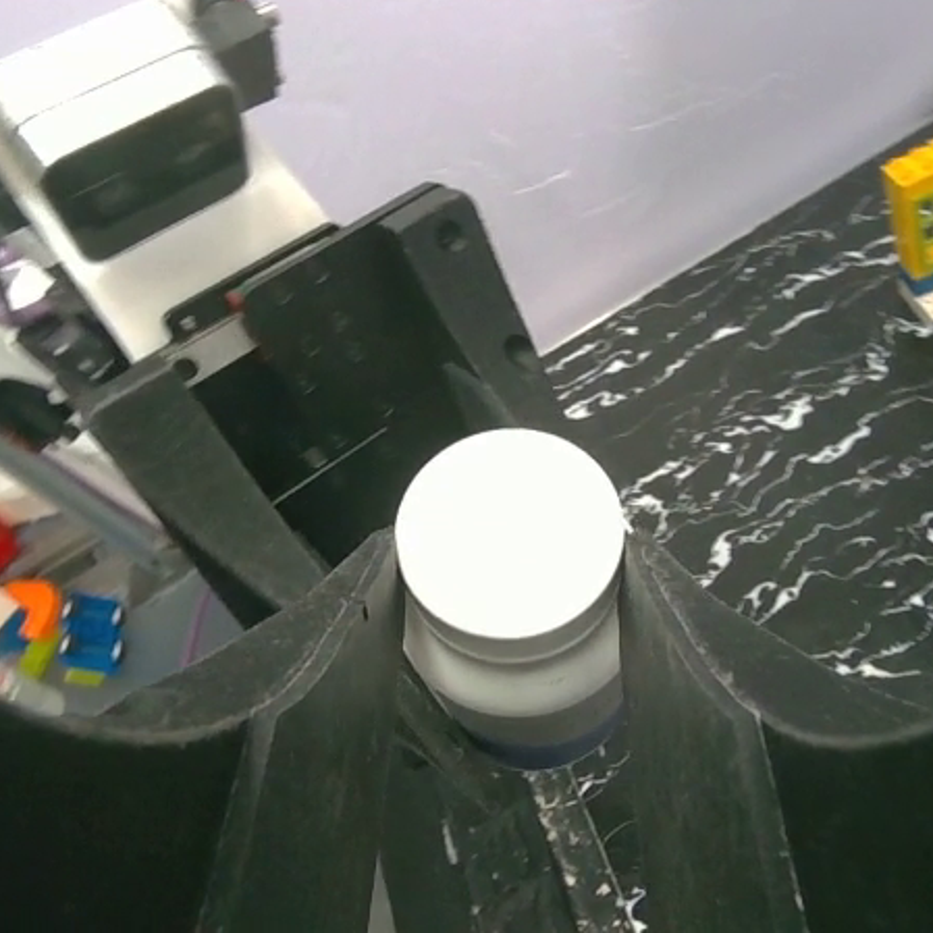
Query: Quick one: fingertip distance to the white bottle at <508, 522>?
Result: 0.5 inches
